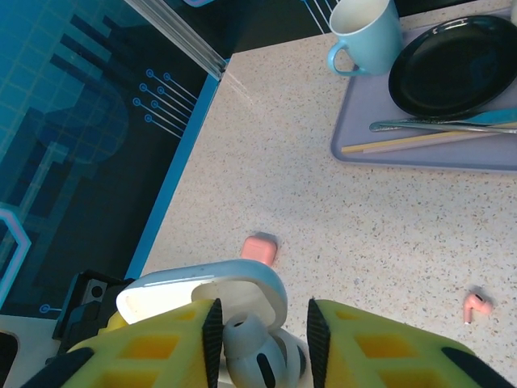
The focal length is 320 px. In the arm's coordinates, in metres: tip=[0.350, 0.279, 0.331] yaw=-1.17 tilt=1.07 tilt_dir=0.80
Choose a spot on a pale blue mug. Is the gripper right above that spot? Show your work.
Pale blue mug: at (363, 32)
Going straight down, the gripper lands at: (264, 314)
Error right in the picture ≈ 0.012 m
Error up in the picture ≈ 0.359 m
Picture right, in the arm's axes = (cos(yaw), sin(yaw)) = (cos(-1.17), sin(-1.17)) = (0.390, -0.921)
Picture up, in the arm's axes = (-sin(yaw), cos(yaw)) = (0.921, 0.390)
Move = error right × picture right + error up × picture up = 0.012 × (0.390, -0.921) + 0.359 × (0.921, 0.390) = (0.335, 0.129) m
Target = tip + move = (0.350, 0.279) + (0.335, 0.129) = (0.685, 0.408) m
Distance to move = √(0.335² + 0.129²) = 0.359 m
Lined up (within 0.02 m)? 0.359 ≥ 0.02, so no
